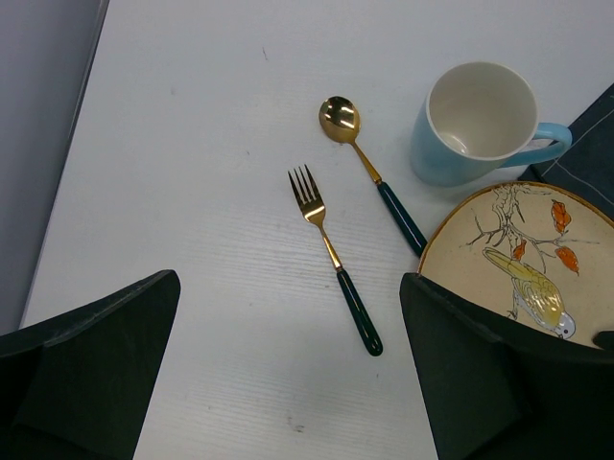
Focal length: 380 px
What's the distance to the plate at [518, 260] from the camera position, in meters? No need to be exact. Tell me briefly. Maybe 0.34 m.
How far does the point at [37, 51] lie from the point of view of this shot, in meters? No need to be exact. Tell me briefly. The depth is 0.39 m.
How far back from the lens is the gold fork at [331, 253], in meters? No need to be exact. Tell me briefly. I'd say 0.36 m.
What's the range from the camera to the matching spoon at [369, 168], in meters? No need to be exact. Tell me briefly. The camera is 0.37 m from the matching spoon at [369, 168].
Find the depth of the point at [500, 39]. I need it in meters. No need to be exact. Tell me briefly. That's 0.39 m.
